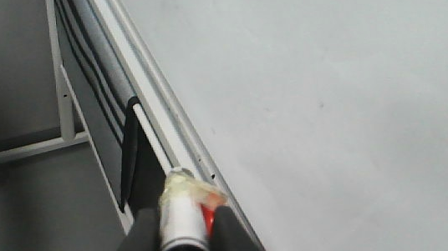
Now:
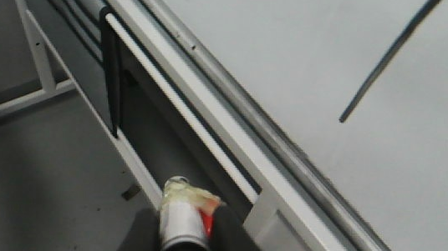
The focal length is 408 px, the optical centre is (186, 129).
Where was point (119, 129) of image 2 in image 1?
[126, 205]
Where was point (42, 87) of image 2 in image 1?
[61, 135]
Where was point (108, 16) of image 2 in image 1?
[135, 106]
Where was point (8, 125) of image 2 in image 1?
[21, 168]
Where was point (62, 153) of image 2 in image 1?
[67, 205]
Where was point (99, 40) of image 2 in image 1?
[122, 123]
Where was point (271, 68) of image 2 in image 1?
[292, 233]
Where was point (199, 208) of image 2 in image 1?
moved
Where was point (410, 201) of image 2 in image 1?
out of view
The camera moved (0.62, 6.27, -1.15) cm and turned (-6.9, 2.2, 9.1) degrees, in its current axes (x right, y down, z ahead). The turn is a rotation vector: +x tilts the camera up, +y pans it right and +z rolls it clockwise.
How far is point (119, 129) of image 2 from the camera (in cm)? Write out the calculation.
Same point in image 1: (126, 205)
Lens distortion: small
Without the rotation = (126, 205) rotated by (6.9, -2.2, -9.1) degrees = (120, 165)
Shift in y = 165 - 129 = 36 px
Pixels from centre = 165 - 129 = 36 px
Depth = (focal length · move down - pixels from centre · move ahead) / shift = (408 · 6.27 - 36 · (-1.15)) / 36 = (2558.16 - (-41.4)) / 36 = 2599.56 / 36 = 72.2 cm
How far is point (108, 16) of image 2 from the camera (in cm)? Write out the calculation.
Same point in image 1: (135, 106)
Lens distortion: small
Without the rotation = (135, 106) rotated by (6.9, -2.2, -9.1) degrees = (111, 66)
Shift in y = 66 - 16 = 50 px
Pixels from centre = 66 - 129 = -63 px
Depth = (focal length · move down - pixels from centre · move ahead) / shift = (408 · 6.27 - (-63) · (-1.15)) / 50 = (2558.16 - 72.45) / 50 = 2485.71 / 50 = 49.7 cm
